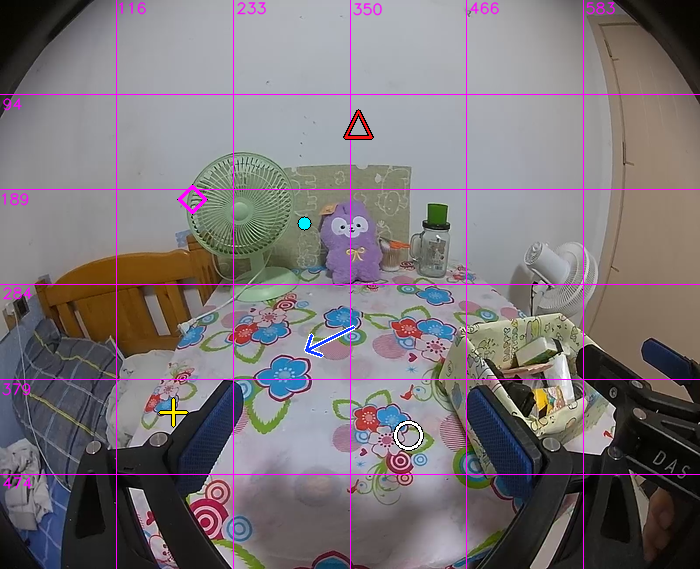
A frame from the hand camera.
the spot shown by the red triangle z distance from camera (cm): 59.5
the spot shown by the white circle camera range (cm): 28.0
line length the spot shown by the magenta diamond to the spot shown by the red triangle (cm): 45.7
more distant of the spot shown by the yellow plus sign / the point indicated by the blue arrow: point indicated by the blue arrow
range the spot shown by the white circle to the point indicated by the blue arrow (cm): 21.6
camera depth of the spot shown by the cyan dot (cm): 70.3
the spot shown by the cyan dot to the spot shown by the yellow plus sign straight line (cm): 56.7
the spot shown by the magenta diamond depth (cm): 41.8
